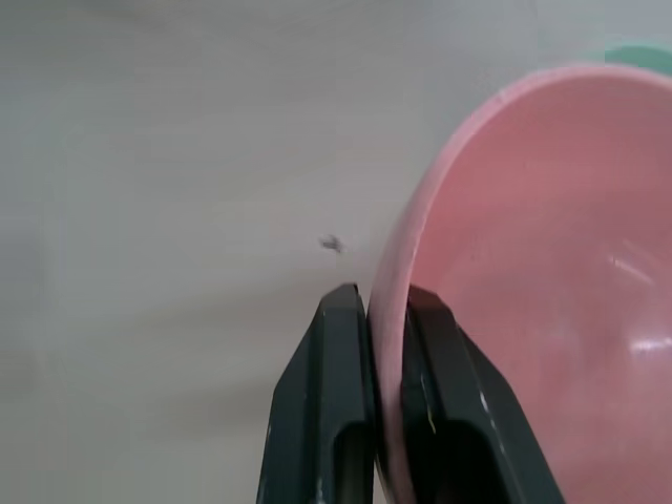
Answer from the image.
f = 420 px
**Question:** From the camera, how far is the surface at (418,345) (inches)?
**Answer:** About 2.7 in

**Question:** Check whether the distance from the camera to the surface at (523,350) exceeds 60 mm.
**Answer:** Yep

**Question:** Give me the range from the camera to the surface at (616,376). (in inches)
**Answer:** About 5.4 in

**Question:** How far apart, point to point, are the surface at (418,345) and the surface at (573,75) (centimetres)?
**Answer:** About 6.3 cm

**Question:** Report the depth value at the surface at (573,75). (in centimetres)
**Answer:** About 8.1 cm

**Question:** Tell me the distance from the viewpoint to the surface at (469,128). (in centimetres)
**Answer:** About 7.5 cm

